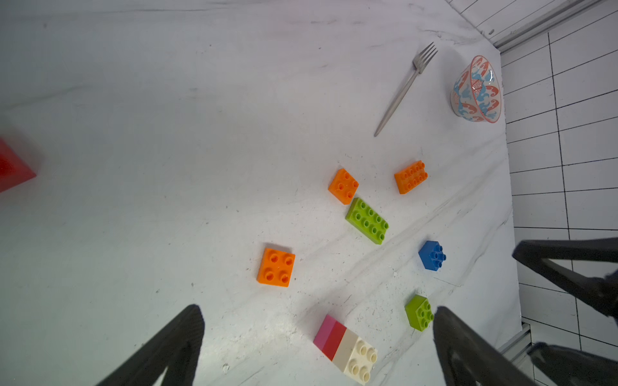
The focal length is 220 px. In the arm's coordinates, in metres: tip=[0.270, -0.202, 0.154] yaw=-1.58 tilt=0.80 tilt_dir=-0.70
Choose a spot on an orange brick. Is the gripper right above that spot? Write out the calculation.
Orange brick: at (277, 261)
Going straight down, the gripper lands at: (241, 264)
Gap right in the image ≈ 0.033 m
Gap up in the image ≈ 0.001 m
Image right, in the arm's axes = (cos(yaw), sin(yaw)) = (cos(-1.58), sin(-1.58)) = (-0.009, -1.000)
Image up, in the arm's axes = (-sin(yaw), cos(yaw)) = (1.000, -0.009)
Move = gap right × image right + gap up × image up = 0.033 × (-0.009, -1.000) + 0.001 × (1.000, -0.009) = (0.001, -0.033) m
Goal = tip + move = (0.270, -0.202) + (0.001, -0.033) = (0.271, -0.235) m
Length of the move = √(0.001² + (-0.033)²) = 0.033 m
Lined up (within 0.02 m)? 0.033 ≥ 0.02, so no
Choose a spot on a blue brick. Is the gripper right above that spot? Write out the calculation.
Blue brick: at (432, 256)
Going straight down, the gripper lands at: (241, 264)
Gap right in the image ≈ 0.280 m
Gap up in the image ≈ -0.013 m (measured in the arm's xy plane; from this camera angle, the point appears above the landing spot)
Image right, in the arm's axes = (cos(yaw), sin(yaw)) = (cos(-1.58), sin(-1.58)) = (-0.009, -1.000)
Image up, in the arm's axes = (-sin(yaw), cos(yaw)) = (1.000, -0.009)
Move = gap right × image right + gap up × image up = 0.280 × (-0.009, -1.000) + (-0.013) × (1.000, -0.009) = (-0.016, -0.280) m
Goal = tip + move = (0.270, -0.202) + (-0.016, -0.280) = (0.254, -0.482) m
Length of the move = √((-0.016)² + (-0.280)²) = 0.280 m
Lined up (within 0.02 m)? 0.280 ≥ 0.02, so no
